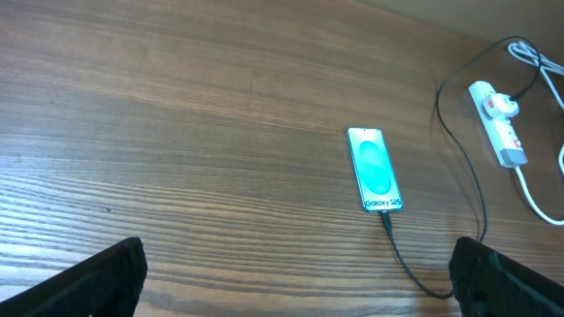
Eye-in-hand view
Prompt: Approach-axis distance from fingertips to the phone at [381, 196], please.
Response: 0.331 metres.

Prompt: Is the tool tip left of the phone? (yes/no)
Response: yes

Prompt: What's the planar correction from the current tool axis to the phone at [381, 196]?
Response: Right by 0.124 metres, down by 0.216 metres.

